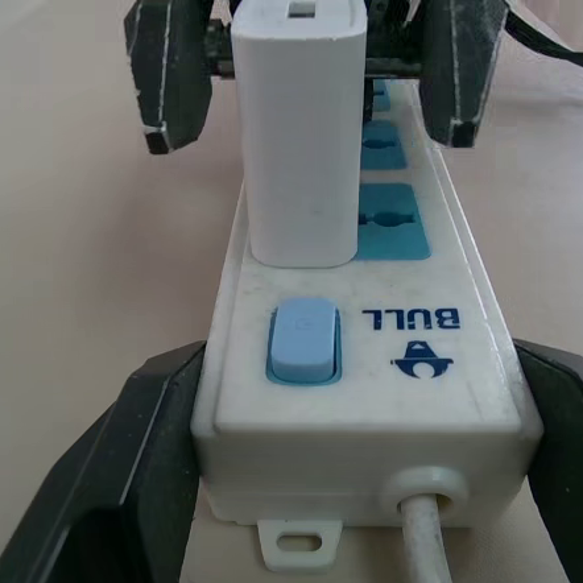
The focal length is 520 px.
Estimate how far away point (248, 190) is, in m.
0.101
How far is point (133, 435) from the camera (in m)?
0.070
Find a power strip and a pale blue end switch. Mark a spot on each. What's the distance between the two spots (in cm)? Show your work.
Power strip: at (428, 412), depth ≈ 8.3 cm
Pale blue end switch: at (301, 352), depth ≈ 8.8 cm
Offset in the image plane ≈ 2.2 cm
Depth offset = 8.8 - 8.3 = 0.5 cm
Total distance = sqrt(offset in the image plane^2 + depth offset^2) = sqrt(2.2^2 + 0.5^2) = 2.3 cm
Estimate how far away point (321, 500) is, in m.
0.094
